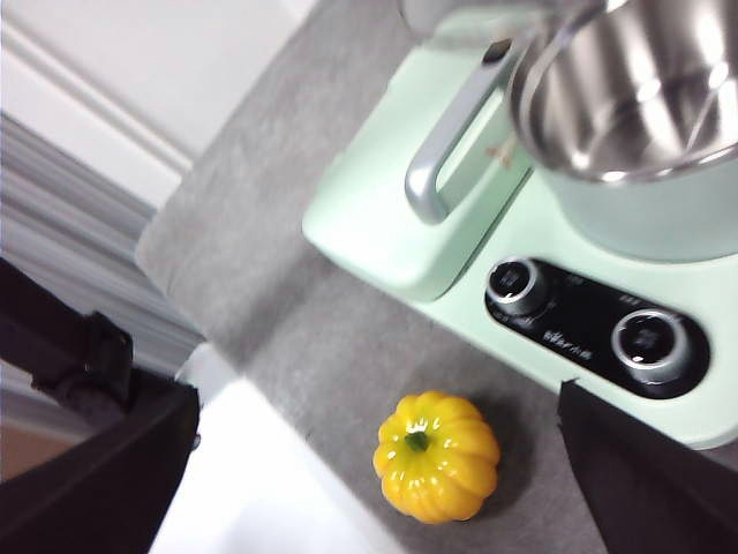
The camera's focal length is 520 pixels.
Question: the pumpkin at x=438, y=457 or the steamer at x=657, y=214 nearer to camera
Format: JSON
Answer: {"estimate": "steamer"}

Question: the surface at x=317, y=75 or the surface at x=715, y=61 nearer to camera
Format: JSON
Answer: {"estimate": "surface at x=715, y=61"}

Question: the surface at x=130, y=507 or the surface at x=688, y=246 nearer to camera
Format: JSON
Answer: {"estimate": "surface at x=130, y=507"}

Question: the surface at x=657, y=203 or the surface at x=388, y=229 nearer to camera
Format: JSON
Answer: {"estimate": "surface at x=657, y=203"}

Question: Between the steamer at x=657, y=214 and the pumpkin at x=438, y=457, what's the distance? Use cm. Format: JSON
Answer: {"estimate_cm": 18.3}

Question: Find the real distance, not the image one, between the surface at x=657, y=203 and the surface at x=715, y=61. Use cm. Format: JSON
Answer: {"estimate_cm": 9.8}

